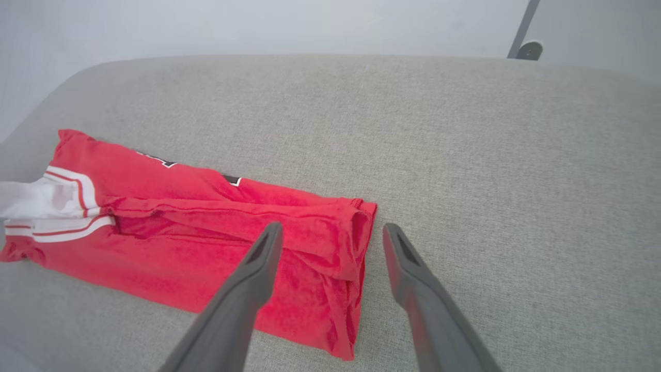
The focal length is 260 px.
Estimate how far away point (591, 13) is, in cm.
42.7
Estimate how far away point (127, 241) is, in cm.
24.5
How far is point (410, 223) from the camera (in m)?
0.22
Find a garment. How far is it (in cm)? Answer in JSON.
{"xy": [217, 227], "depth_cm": 22.8}
